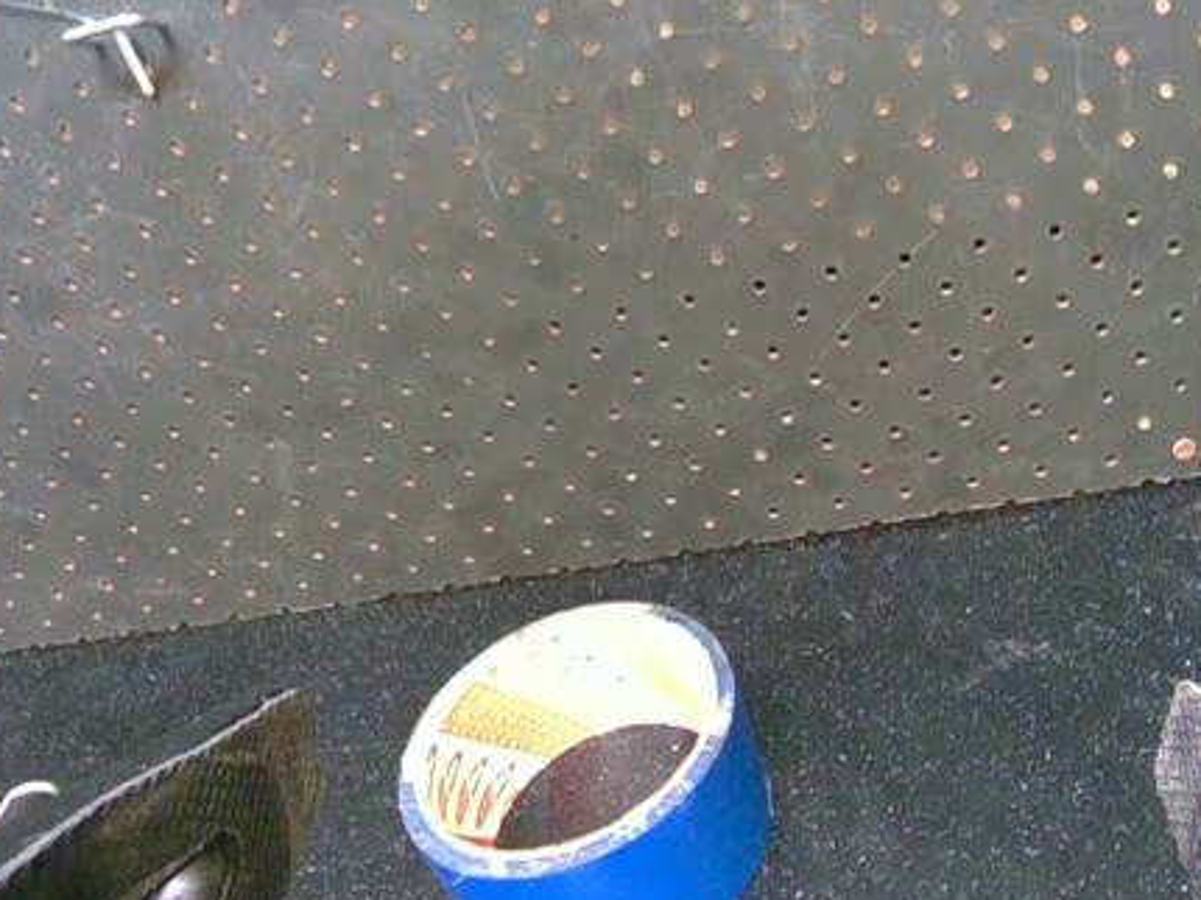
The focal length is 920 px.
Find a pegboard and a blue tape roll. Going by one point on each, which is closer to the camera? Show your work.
Pegboard: at (875, 216), depth ≈ 30.9 cm
Blue tape roll: at (671, 859), depth ≈ 22.7 cm
Compare the depths: 22.7 < 30.9
Closer to the camera: blue tape roll
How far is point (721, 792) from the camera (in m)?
0.237
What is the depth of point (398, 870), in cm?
27.6
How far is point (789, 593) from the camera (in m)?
0.338
